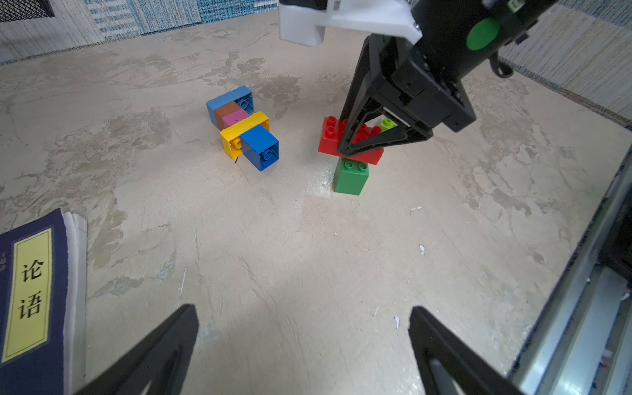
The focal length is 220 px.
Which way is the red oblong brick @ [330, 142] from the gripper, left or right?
Right
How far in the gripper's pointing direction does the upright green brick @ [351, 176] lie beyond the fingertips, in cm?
16.2 centimetres
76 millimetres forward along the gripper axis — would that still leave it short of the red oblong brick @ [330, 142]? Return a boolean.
True
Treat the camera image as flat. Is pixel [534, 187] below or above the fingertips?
Above
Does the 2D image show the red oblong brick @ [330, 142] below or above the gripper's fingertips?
Above
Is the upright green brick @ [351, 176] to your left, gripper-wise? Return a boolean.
False
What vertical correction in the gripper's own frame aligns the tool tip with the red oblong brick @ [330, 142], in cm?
2.8 centimetres up
